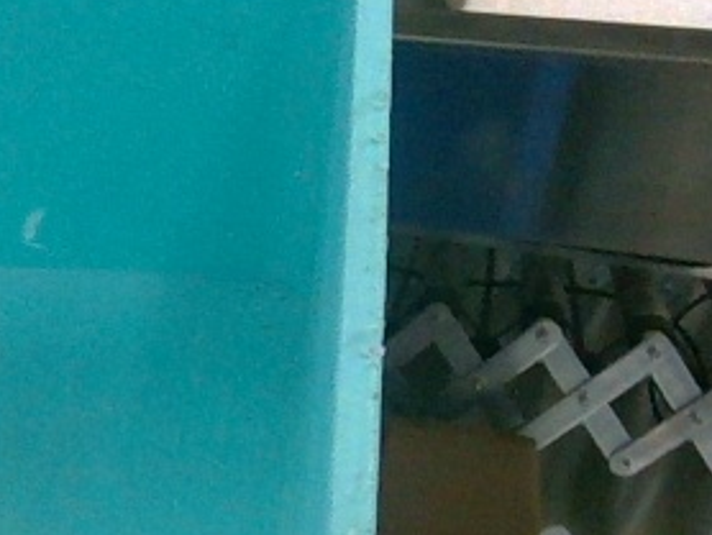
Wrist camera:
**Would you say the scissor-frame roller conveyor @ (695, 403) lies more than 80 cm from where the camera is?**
yes

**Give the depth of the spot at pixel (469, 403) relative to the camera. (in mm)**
Looks like 1152 mm.

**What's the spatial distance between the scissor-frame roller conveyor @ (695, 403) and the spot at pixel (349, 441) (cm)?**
About 108.6 cm.

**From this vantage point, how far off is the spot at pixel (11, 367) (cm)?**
Estimated at 19.2 cm.

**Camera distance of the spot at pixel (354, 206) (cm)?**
The depth is 9.7 cm.

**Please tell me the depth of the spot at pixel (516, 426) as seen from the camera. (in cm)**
I'd estimate 115.8 cm.

